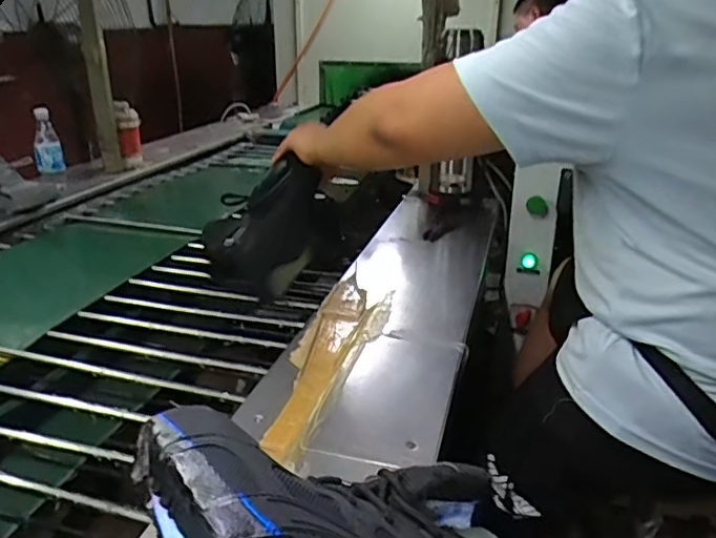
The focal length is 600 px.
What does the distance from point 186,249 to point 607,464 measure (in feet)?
2.915

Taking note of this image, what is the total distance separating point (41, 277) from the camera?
1290 millimetres

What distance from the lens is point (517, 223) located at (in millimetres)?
1239

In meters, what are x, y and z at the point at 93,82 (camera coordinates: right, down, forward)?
(-0.722, -0.510, 1.637)

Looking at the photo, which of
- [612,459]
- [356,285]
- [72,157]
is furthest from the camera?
[72,157]

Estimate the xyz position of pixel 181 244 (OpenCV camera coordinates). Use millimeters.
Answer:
(-380, -53, 1285)

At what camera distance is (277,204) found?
3.101 ft

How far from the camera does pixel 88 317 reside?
0.989 meters

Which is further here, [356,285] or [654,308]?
[356,285]

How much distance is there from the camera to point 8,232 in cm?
132.7

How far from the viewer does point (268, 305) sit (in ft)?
3.458

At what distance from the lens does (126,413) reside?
76.0 cm

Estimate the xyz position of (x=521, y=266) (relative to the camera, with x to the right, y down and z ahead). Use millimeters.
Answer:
(349, -6, 1280)

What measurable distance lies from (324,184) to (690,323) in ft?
2.377

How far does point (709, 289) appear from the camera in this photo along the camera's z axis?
0.619 metres

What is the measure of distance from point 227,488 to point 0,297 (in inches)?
44.44

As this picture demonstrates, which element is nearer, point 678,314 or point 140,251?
point 678,314

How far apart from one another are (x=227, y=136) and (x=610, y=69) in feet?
6.282

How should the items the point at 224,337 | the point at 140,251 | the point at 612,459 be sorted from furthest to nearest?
the point at 140,251, the point at 224,337, the point at 612,459

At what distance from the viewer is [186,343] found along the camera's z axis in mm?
911

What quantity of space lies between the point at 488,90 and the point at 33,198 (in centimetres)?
114.8

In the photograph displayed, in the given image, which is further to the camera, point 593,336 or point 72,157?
point 72,157

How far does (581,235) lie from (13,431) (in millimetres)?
721
